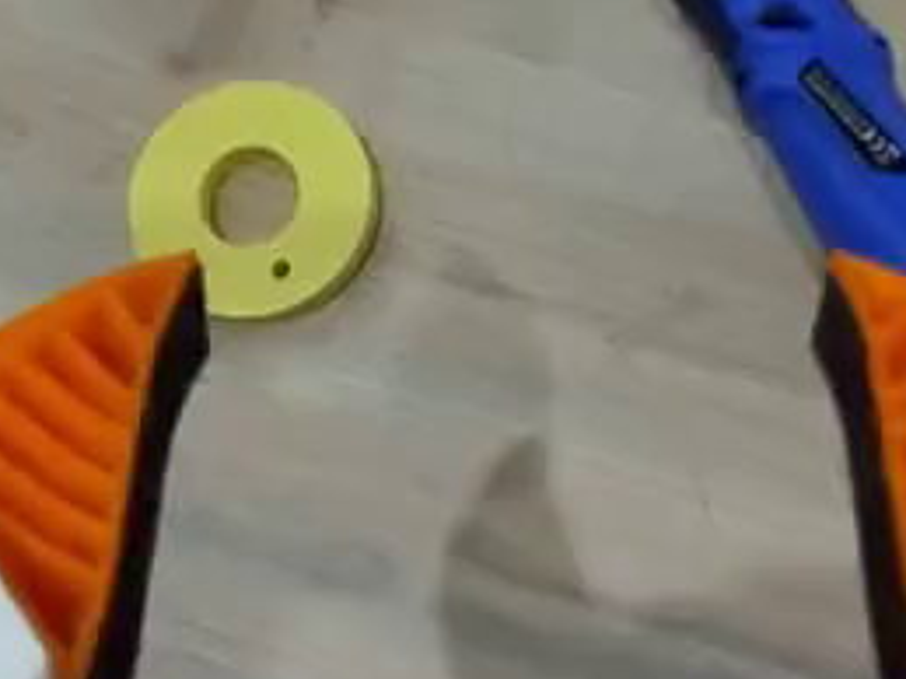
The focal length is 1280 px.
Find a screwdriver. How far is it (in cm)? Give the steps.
Pixel: (795, 64)
Edge pixels: (743, 111), (878, 32)
Size in the image = √((878 - 743)² + (111 - 32)²) = 156 px
True size ≈ 5.4 cm
Distance = focal length · true size / size in the image = 1280 · 5.4 / 156 = 44.3 cm
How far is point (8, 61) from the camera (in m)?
0.501
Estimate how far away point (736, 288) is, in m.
0.454
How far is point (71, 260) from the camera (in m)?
0.479
